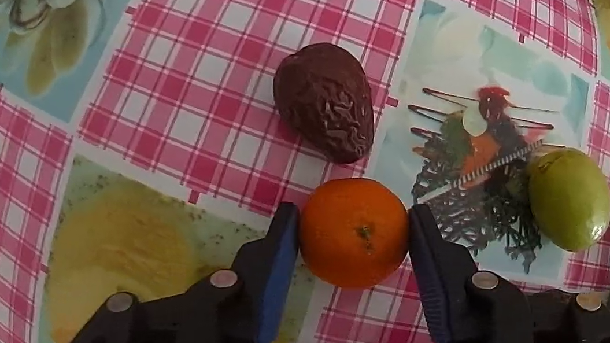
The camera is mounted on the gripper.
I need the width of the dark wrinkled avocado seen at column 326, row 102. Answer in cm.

It's about 3.3 cm across.

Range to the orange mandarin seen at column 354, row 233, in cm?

The depth is 10.3 cm.

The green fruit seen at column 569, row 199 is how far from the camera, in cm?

The depth is 12.3 cm.

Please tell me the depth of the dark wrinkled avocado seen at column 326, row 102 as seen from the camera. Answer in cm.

Roughly 11.6 cm.

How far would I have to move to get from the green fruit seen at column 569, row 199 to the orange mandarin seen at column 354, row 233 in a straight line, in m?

About 0.091 m apart.

